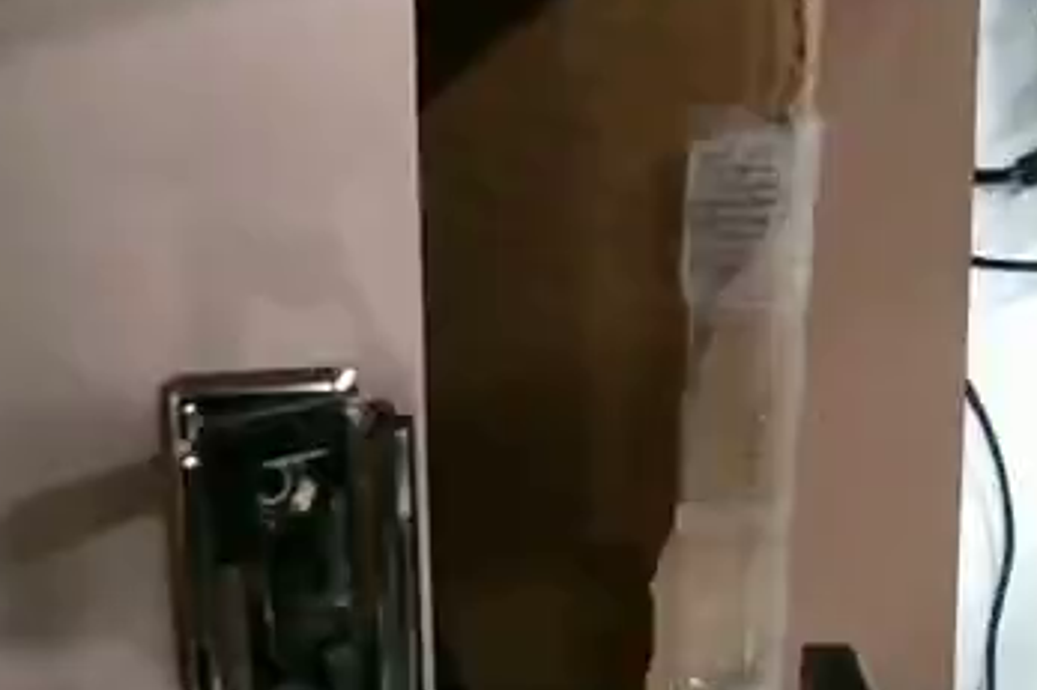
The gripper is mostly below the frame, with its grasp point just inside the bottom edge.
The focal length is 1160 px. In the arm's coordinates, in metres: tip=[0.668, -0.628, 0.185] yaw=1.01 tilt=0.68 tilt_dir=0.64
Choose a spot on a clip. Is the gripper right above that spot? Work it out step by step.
Clip: at (309, 685)
Going straight down, the gripper lands at: (467, 594)
Gap right in the picture ~ -0.032 m
Gap up in the picture ~ 0.009 m (measured parallel to the ground, though from here the point appears below the landing spot)
Picture right, in the arm's axes = (cos(yaw), sin(yaw)) = (cos(1.01), sin(1.01)) = (0.532, 0.847)
Picture up, in the arm's axes = (-sin(yaw), cos(yaw)) = (-0.847, 0.532)
Move = gap right * picture right + gap up * picture up = -0.032 * (0.532, 0.847) + 0.009 * (-0.847, 0.532) = (-0.025, -0.022) m
Goal = tip + move = (0.668, -0.628) + (-0.025, -0.022) = (0.643, -0.650) m
Length of the move = sqrt((-0.025)**2 + (-0.022)**2) = 0.033 m
Lined up (within 0.02 m)? 0.033 >= 0.02, so no
